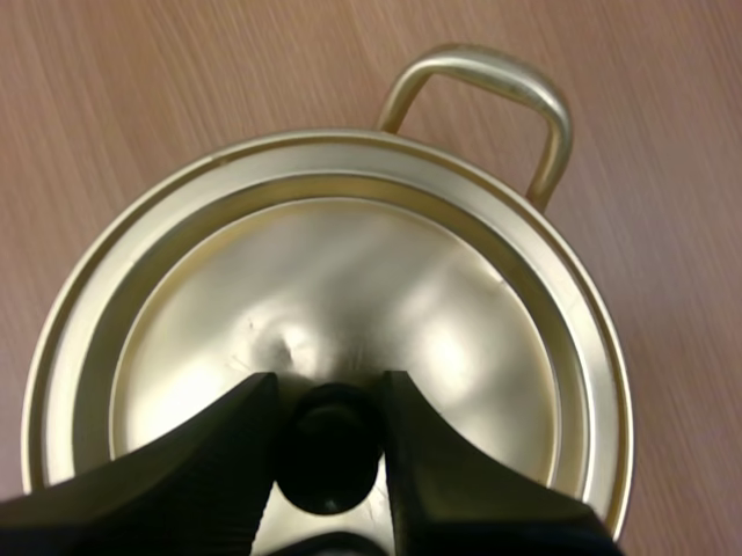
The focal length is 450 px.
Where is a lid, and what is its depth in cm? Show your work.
Pixel: (318, 255)
Edges: (85, 256), (599, 295)
Size in the image = √((599 − 85)² + (295 − 256)²) = 515 px
Actual size ≈ 13.9 cm
Distance from the camera = focal length × actual size ÷ size in the image = 450 × 13.9 ÷ 515 = 12.1 cm
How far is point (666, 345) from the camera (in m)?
0.187
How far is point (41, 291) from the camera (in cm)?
18.9
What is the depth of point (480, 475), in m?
0.065
